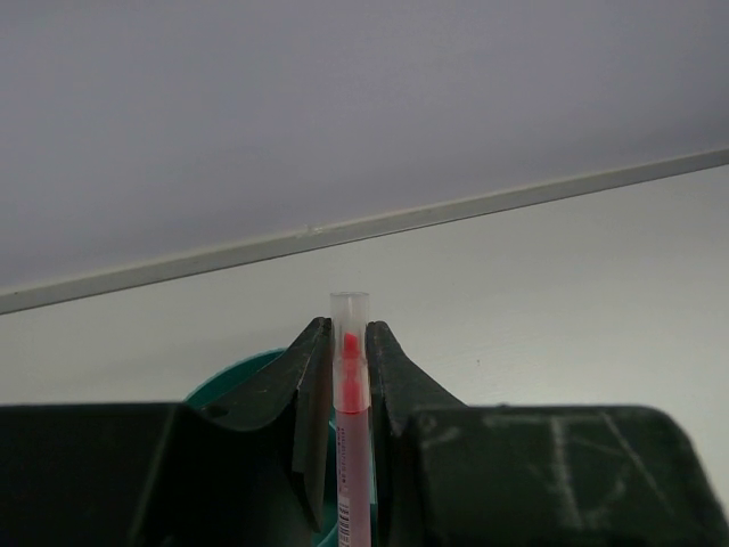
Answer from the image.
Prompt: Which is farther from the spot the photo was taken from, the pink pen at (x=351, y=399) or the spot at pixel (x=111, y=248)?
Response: Looks like the spot at pixel (x=111, y=248).

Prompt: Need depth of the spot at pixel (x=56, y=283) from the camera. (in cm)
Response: That's 42.7 centimeters.

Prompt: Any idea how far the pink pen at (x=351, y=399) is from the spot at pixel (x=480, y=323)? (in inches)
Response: Looks like 8.9 inches.

